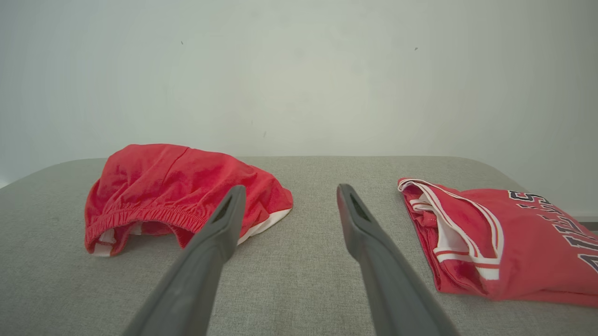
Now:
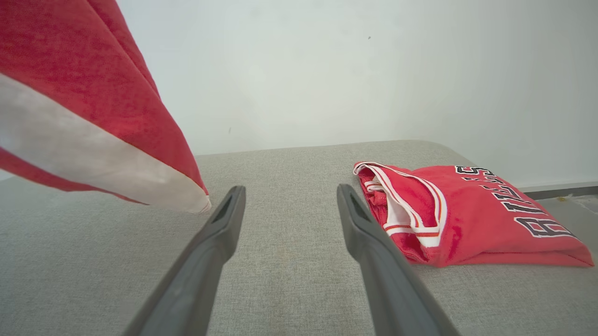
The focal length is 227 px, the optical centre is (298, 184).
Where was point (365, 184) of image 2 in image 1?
[411, 202]
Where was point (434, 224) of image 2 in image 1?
[493, 254]
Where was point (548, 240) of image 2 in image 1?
out of view
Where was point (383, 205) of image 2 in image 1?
[432, 227]
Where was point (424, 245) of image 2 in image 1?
[484, 277]
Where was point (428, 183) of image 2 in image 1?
[482, 207]
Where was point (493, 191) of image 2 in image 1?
[553, 222]
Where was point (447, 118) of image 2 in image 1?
[492, 137]
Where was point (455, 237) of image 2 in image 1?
[513, 270]
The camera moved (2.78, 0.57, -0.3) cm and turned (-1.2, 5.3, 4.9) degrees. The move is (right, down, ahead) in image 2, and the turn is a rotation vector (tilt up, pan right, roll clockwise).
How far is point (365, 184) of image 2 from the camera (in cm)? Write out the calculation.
In image 1: (411, 202)
Lens distortion: small
With the camera's turn undone = (411, 202) rotated by (1.2, -5.3, -4.9) degrees = (387, 188)
Shift in x = 387 - 365 = 22 px
Pixels from centre = 387 - 298 = 89 px
Depth = (focal length * move right - pixels from centre * move ahead) / shift = (227 * 2.78 - 89 * (-0.3)) / 22 = (631.06 - (-26.7)) / 22 = 657.76 / 22 = 29.9 cm
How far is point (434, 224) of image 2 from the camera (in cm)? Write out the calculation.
In image 1: (493, 254)
Lens distortion: too large to triangulate
Depth by eye: about 21.8 cm
